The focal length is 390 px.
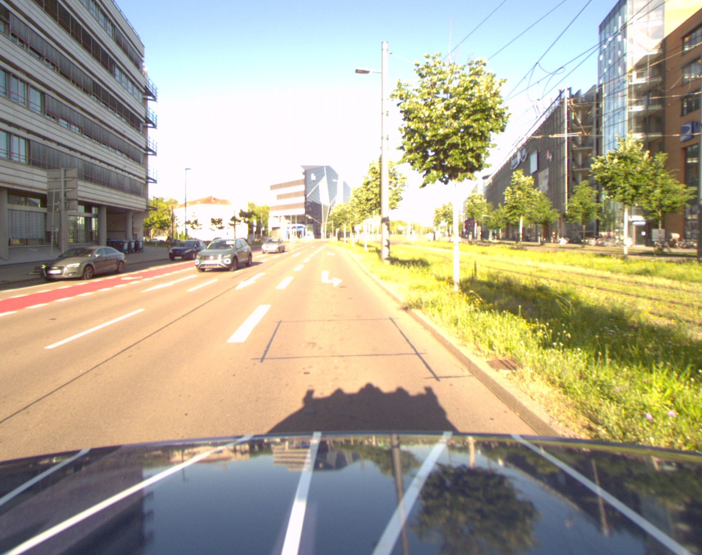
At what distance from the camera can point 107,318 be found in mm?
8167

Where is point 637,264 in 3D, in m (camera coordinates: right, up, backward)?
(13.26, 0.71, -19.29)

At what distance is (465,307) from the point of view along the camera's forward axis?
801 centimetres

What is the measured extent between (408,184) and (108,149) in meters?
25.9

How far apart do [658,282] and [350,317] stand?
12.0 metres

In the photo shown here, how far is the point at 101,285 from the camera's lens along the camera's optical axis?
47.0ft

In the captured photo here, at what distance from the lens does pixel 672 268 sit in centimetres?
1767

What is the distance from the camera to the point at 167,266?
2292 centimetres

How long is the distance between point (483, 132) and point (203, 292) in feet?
29.4

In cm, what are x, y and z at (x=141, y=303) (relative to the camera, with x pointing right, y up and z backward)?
(-563, -70, -997)

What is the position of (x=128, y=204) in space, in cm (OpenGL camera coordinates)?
(-2099, 685, -3398)

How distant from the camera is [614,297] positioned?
11.4 m

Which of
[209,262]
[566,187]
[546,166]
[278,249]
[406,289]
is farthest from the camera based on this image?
[546,166]

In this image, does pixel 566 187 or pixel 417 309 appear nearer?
pixel 417 309

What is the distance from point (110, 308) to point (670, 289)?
1604cm

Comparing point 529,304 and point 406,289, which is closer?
point 529,304

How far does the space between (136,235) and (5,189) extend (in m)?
24.3

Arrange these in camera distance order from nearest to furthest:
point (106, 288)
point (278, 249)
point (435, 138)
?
point (435, 138) → point (106, 288) → point (278, 249)

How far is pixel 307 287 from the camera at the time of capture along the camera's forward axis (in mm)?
12437

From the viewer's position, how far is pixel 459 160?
8161mm

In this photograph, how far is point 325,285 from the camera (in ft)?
41.8

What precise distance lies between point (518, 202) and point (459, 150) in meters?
26.4

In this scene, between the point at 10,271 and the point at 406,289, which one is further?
the point at 10,271
